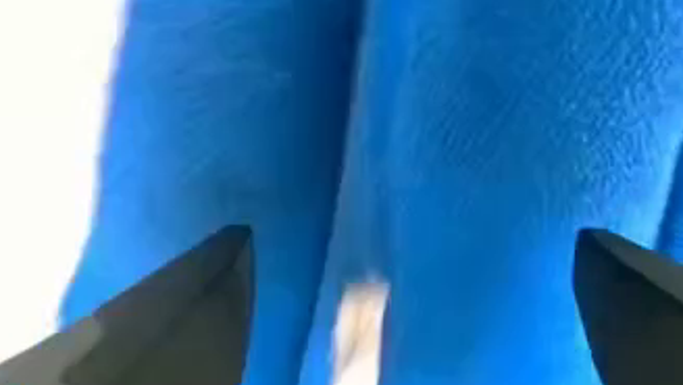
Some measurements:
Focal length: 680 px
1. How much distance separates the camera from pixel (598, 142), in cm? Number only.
12.0
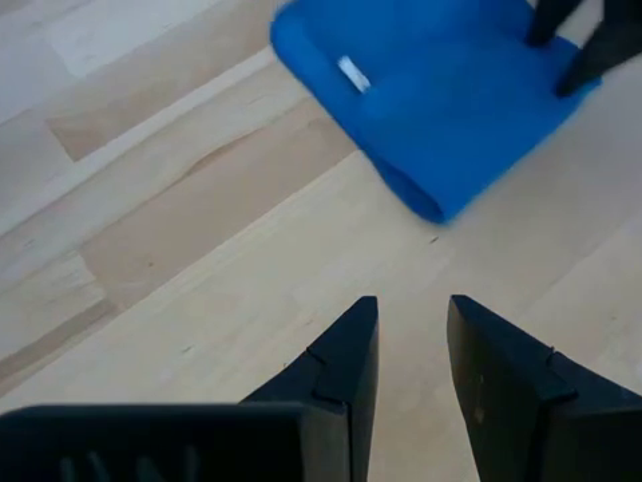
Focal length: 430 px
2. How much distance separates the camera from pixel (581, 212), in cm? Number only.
25.5
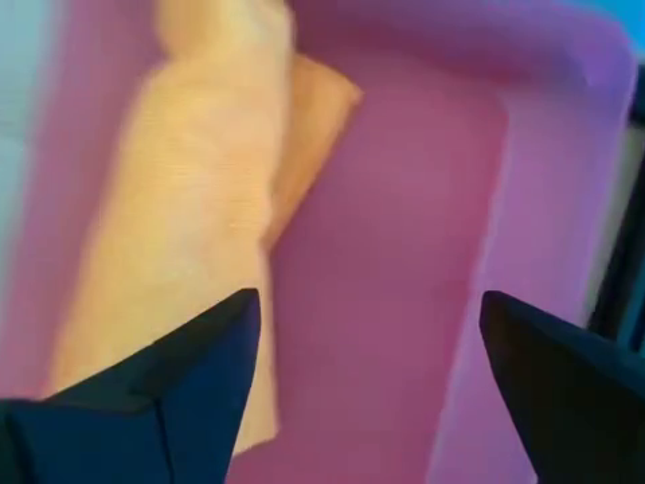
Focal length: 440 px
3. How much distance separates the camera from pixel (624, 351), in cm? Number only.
7.1
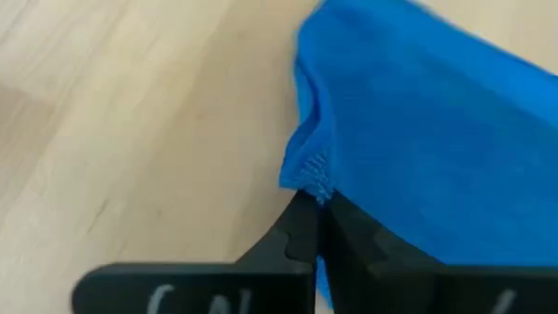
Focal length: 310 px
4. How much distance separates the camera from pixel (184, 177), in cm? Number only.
14.4
